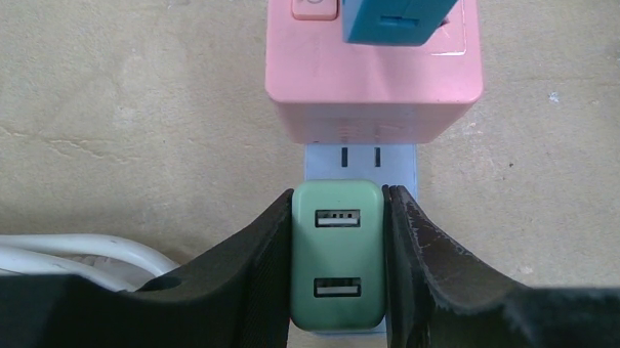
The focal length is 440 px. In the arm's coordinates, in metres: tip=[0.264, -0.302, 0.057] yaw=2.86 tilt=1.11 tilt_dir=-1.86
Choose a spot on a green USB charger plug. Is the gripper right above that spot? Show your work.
Green USB charger plug: pixel (338, 277)
Where the gripper would land: (348, 194)
Error right in the image ≈ -0.002 m
Error up in the image ≈ -0.025 m
Image right, in the arm's axes = (cos(yaw), sin(yaw)) = (cos(2.86), sin(2.86)) = (-0.961, 0.278)
Image up, in the arm's axes = (-sin(yaw), cos(yaw)) = (-0.278, -0.961)
Move = error right · image right + error up · image up = -0.002 · (-0.961, 0.278) + (-0.025) · (-0.278, -0.961) = (0.009, 0.023) m
Target = tip + move = (0.264, -0.302) + (0.009, 0.023) = (0.273, -0.279) m
Length of the move = √(0.009² + 0.023²) = 0.025 m
Lined up (within 0.02 m)? 0.025 ≥ 0.02, so no
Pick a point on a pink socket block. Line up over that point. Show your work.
Pink socket block: pixel (357, 93)
Where the gripper would land: (348, 194)
Error right in the image ≈ 0.002 m
Error up in the image ≈ 0.022 m
Image right, in the arm's axes = (cos(yaw), sin(yaw)) = (cos(2.86), sin(2.86)) = (-0.961, 0.278)
Image up, in the arm's axes = (-sin(yaw), cos(yaw)) = (-0.278, -0.961)
Move = error right · image right + error up · image up = 0.002 · (-0.961, 0.278) + 0.022 · (-0.278, -0.961) = (-0.008, -0.021) m
Target = tip + move = (0.264, -0.302) + (-0.008, -0.021) = (0.256, -0.323) m
Length of the move = √((-0.008)² + (-0.021)²) = 0.022 m
Lined up before moving (within 0.02 m)? 0.022 ≥ 0.02, so no
